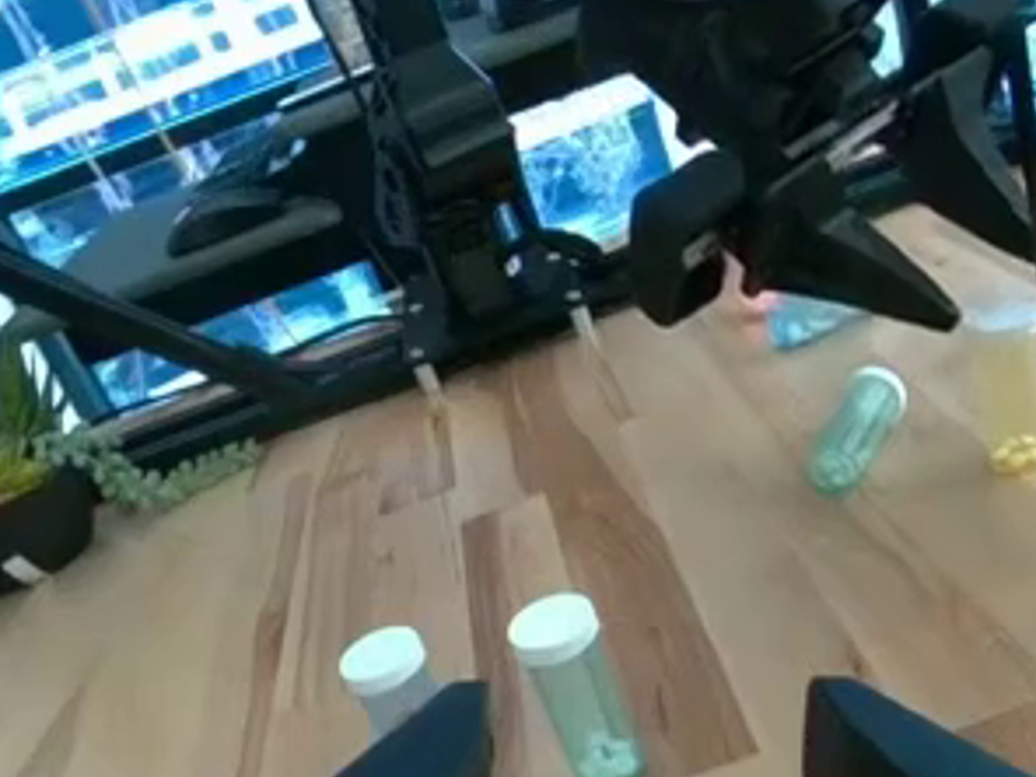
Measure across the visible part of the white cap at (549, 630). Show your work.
Real size ≈ 2.6 cm
Endpoints: (511, 644), (594, 616)
Size in the image = sqrt((594 - 511)^2 + (644 - 616)^2) = 88 px
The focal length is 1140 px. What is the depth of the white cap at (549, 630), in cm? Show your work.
Distance = focal length * real size / size in the image = 1140 * 2.6 / 88 = 33.7 cm
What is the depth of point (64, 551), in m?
0.67
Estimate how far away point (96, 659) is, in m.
0.55
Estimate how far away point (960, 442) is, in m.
0.47
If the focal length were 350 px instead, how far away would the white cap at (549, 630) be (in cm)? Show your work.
Distance = focal length * real size / size in the image = 350 * 2.6 / 88 = 10.3 cm
